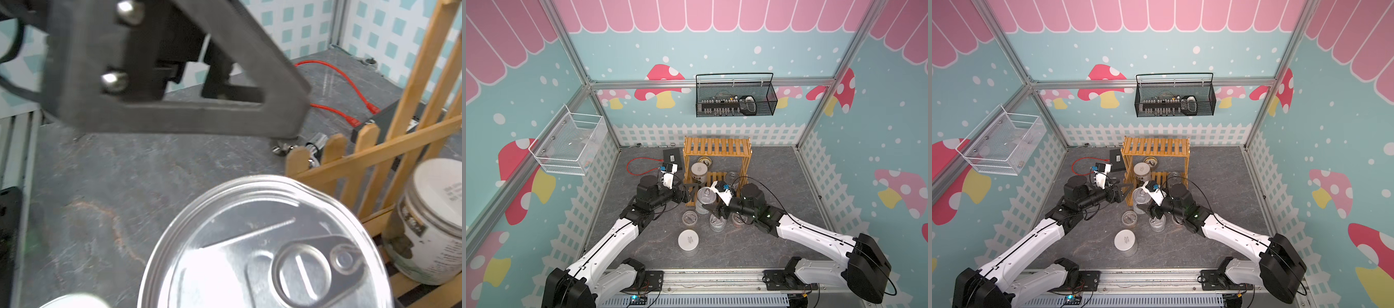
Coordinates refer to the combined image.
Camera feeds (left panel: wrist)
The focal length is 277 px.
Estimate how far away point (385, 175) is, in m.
0.309
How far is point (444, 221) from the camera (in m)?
0.240
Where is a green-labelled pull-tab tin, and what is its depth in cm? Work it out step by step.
Location: (267, 297)
Edge pixels: (138, 296), (392, 296)
Size in pixels = 392 - 138 = 254 px
Real size ≈ 7.2 cm
Depth = focal length * real size / size in pixels = 277 * 7.2 / 254 = 7.9 cm
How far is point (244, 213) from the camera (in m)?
0.092
